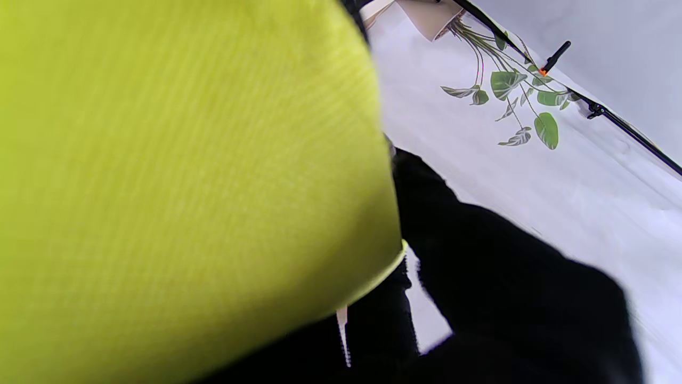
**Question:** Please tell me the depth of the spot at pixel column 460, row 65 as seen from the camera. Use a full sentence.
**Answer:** The distance between the lens and the spot at pixel column 460, row 65 is 77.2 centimeters.

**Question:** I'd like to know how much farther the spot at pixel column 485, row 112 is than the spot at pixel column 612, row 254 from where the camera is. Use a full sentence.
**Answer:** Depth-wise, the spot at pixel column 485, row 112 exceeds the spot at pixel column 612, row 254 by 14.1 centimeters.

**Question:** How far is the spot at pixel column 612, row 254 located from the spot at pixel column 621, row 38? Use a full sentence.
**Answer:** As the crow flies, the spot at pixel column 612, row 254 to the spot at pixel column 621, row 38 is 51.4 centimeters.

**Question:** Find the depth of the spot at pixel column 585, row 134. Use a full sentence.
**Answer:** Seen from the camera, the spot at pixel column 585, row 134 lies at a depth of 73.8 centimeters.

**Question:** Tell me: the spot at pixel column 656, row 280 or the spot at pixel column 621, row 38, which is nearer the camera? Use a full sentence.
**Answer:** Out of the spot at pixel column 656, row 280 and the spot at pixel column 621, row 38, closest to the camera is the spot at pixel column 656, row 280.

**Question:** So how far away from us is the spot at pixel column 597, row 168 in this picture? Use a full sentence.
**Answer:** The spot at pixel column 597, row 168 lies at roughly 69.4 centimeters from the camera.

